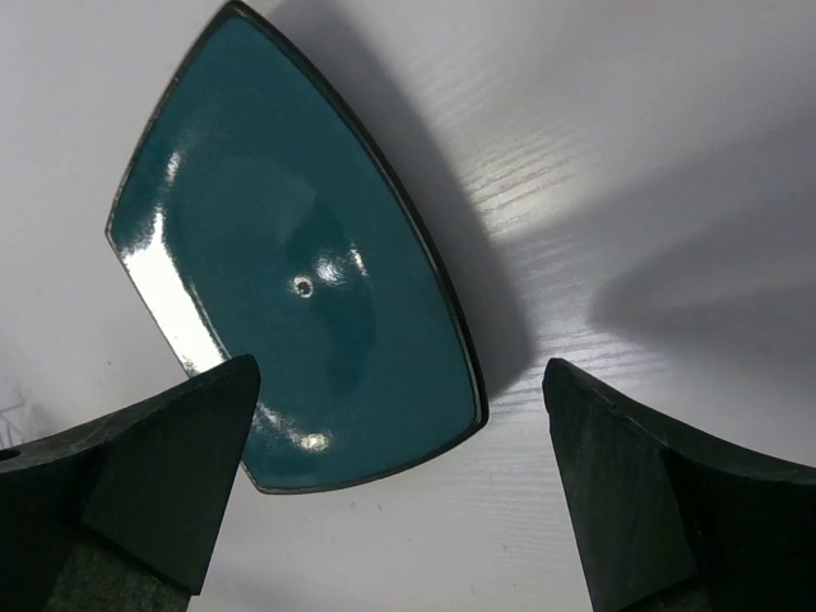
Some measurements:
Measured only along the gripper's pointing direction, how far away from the fingertips is the teal plate at (399,383)?
Roughly 1.3 cm.
